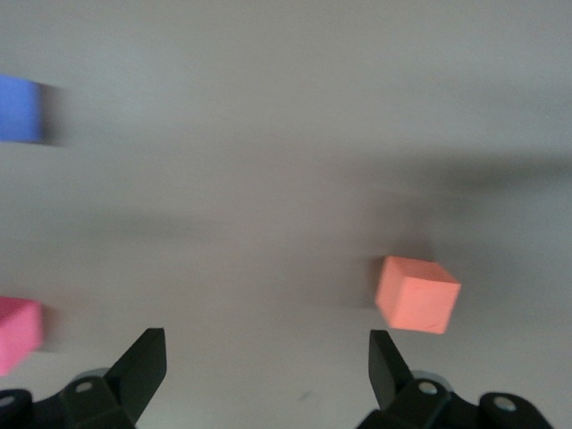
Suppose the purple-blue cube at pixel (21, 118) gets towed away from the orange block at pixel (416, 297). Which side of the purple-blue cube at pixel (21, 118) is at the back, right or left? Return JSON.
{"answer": "right"}
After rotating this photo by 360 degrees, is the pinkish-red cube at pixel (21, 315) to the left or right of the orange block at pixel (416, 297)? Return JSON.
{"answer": "left"}
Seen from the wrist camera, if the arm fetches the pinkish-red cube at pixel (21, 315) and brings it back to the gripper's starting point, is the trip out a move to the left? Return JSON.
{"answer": "yes"}
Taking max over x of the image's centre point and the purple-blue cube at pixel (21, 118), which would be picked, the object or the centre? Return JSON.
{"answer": "the centre"}
